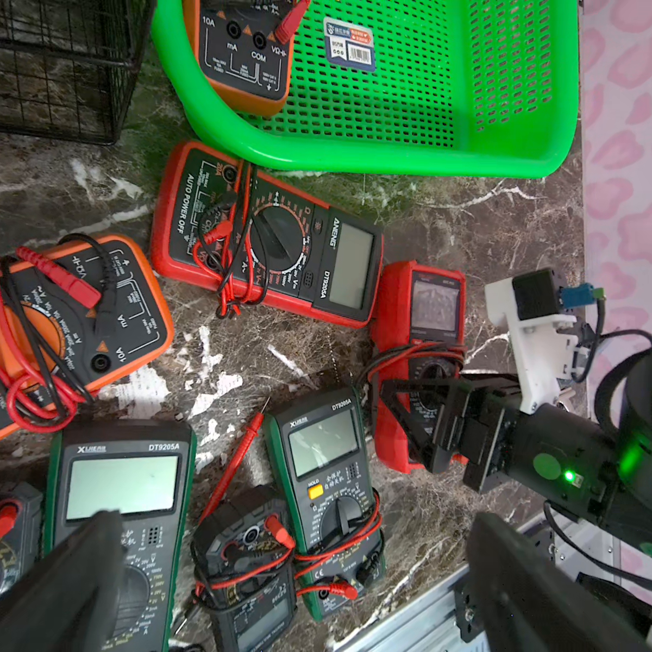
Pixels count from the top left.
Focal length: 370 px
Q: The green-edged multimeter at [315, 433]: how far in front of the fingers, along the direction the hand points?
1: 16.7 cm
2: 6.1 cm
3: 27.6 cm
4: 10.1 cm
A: 1
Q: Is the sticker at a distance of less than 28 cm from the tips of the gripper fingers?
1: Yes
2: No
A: 2
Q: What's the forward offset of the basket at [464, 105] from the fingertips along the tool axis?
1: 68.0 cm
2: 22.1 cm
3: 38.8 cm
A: 3
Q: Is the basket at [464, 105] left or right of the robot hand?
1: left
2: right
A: 2
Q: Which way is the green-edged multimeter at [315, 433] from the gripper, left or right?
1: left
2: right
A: 2
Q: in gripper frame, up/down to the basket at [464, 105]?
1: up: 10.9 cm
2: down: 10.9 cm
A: 1
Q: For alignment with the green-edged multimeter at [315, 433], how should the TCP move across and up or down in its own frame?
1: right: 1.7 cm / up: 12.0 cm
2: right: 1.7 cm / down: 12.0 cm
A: 2
